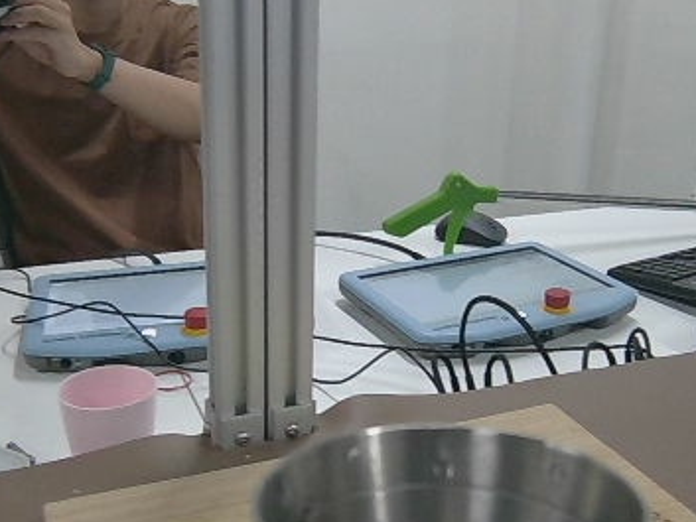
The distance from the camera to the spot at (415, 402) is 632mm.
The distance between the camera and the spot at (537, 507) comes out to 193mm.
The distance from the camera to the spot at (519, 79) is 2814mm.
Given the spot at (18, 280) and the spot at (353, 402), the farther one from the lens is the spot at (18, 280).
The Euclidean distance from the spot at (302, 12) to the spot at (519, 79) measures 2405mm.
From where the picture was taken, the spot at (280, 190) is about 535mm away.
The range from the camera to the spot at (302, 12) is 509mm.
